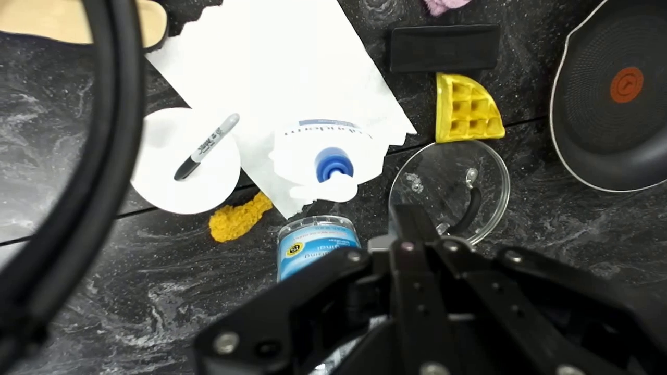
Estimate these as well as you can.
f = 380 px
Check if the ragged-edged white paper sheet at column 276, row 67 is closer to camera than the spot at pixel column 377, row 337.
nope
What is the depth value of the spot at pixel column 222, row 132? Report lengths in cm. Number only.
38
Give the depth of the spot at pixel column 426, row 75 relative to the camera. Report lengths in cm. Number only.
46
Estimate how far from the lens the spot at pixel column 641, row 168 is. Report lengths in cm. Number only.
52
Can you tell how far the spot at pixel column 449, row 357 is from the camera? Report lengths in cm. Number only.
7
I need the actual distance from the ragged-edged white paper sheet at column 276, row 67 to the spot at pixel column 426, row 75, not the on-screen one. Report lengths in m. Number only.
0.18
